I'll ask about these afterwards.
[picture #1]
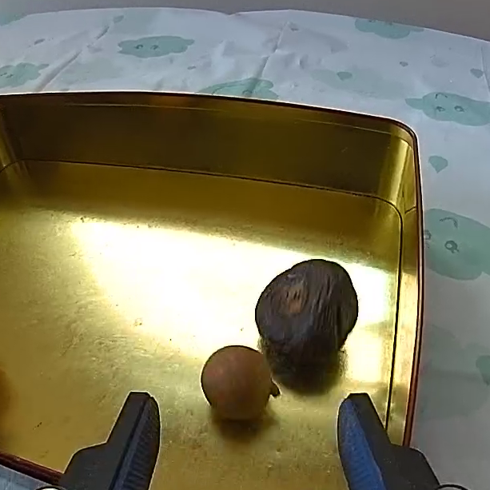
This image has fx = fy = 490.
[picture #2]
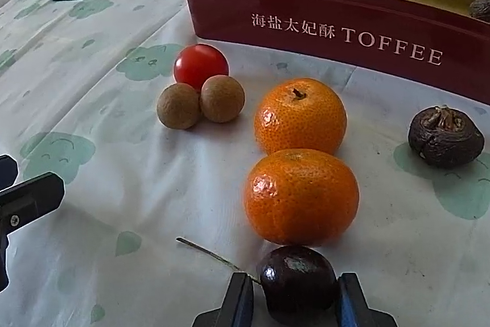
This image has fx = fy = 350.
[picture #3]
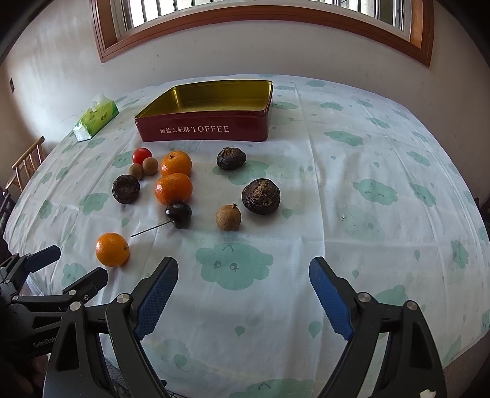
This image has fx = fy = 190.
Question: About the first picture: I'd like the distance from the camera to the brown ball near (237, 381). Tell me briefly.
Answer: Around 0.162 metres.

